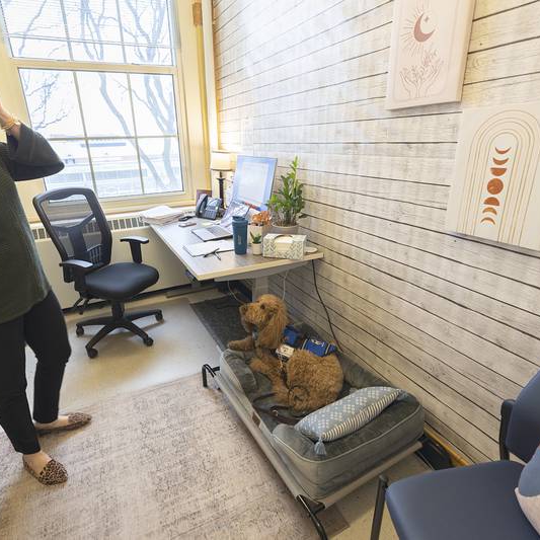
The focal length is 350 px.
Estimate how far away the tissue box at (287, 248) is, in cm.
190.9
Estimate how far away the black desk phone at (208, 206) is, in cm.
299.0
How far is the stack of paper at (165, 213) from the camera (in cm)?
290.8
